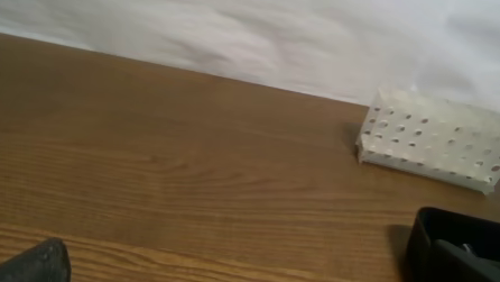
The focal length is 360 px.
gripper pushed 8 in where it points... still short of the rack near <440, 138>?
Yes.
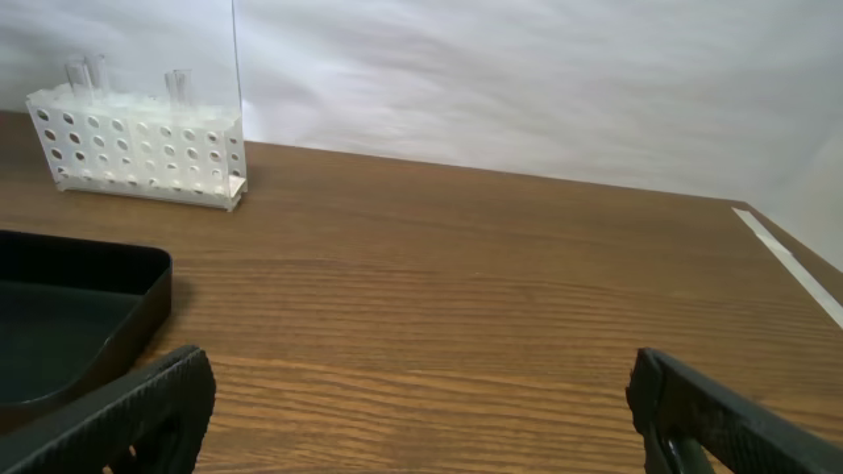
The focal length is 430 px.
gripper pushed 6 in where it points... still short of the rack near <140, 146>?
Yes.
